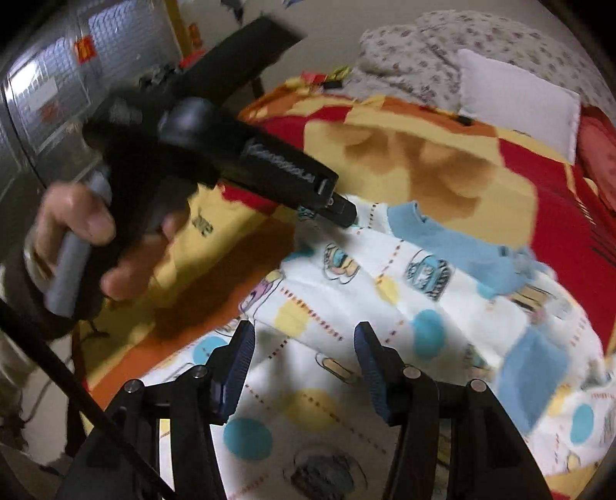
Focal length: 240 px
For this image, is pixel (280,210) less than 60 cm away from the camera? Yep.
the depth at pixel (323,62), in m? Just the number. 0.962
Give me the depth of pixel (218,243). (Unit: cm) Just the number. 24.0
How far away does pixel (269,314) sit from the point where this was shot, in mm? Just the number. 143
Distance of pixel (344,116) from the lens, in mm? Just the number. 322
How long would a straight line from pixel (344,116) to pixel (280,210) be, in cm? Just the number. 21.4
